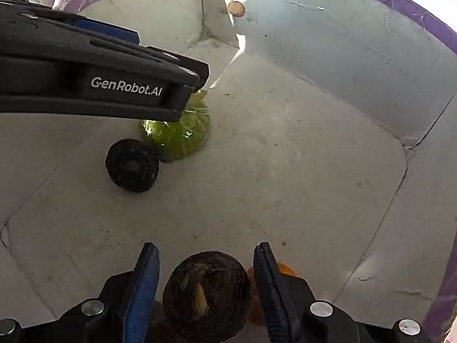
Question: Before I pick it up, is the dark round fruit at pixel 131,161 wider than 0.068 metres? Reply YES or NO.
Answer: NO

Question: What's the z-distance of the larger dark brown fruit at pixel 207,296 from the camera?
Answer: ~0.096 metres

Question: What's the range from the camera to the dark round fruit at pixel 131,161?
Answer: ~0.212 metres

